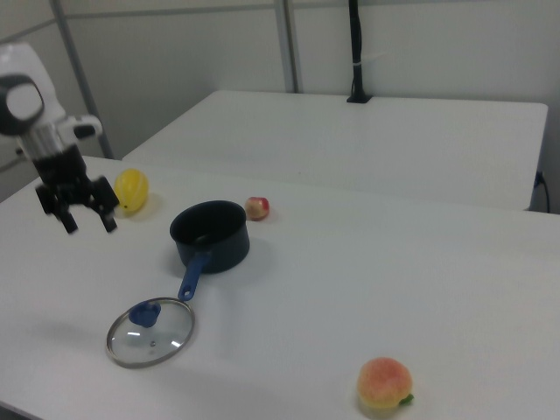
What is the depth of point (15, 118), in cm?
74.8
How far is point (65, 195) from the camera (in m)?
0.922
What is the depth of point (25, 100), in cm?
76.7
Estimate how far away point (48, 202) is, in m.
0.952
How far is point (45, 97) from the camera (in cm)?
82.9
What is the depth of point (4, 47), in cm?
77.7
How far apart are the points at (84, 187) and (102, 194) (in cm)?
3.5
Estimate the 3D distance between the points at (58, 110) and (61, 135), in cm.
4.0
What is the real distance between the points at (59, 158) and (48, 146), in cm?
2.8
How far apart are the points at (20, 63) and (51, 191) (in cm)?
23.4
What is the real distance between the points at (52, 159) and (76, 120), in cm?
7.4
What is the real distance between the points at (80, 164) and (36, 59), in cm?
17.9
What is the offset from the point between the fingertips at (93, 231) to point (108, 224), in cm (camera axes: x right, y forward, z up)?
3.8, -3.4, 1.4
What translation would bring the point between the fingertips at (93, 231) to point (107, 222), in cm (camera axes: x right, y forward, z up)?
3.7, -3.5, 1.7
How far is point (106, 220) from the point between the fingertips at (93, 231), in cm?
5.7
